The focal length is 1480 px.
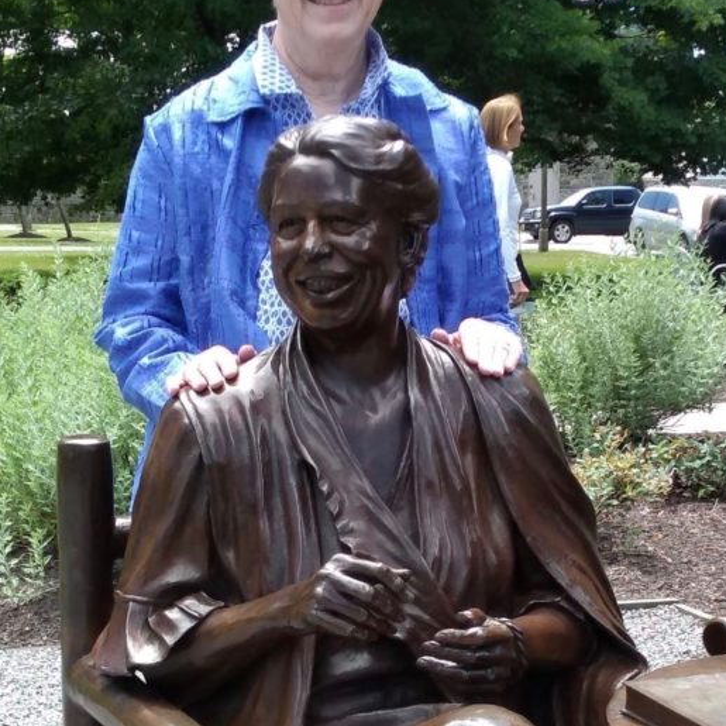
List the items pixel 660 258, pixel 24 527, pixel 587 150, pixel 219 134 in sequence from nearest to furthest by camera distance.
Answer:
pixel 219 134 → pixel 24 527 → pixel 660 258 → pixel 587 150

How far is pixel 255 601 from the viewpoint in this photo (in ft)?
6.65

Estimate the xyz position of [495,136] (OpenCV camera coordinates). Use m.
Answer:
(0.65, -1.11, 7.22)

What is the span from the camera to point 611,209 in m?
39.3

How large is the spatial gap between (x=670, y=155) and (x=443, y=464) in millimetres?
17599

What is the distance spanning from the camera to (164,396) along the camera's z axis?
7.86 ft

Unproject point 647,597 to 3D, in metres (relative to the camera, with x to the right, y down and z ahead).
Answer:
(1.14, 0.94, 5.95)

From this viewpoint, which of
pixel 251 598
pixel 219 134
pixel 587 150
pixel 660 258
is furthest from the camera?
pixel 587 150

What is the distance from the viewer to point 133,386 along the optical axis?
2.46m

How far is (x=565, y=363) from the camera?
8.22m

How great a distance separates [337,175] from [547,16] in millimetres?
14186

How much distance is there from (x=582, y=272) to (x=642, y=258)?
1.28ft

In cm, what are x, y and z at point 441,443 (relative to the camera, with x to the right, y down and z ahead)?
(11, 12, 215)

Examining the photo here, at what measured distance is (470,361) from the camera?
2.27 m

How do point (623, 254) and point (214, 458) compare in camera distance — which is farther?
point (623, 254)

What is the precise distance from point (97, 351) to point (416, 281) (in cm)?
492

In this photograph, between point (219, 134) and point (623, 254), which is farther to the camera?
point (623, 254)

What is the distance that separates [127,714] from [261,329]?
0.71m

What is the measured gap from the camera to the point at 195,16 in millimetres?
14918

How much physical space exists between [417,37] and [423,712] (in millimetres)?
13958

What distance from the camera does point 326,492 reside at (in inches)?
82.2

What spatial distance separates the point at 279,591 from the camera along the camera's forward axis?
1996 millimetres

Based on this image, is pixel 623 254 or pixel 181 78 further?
pixel 181 78
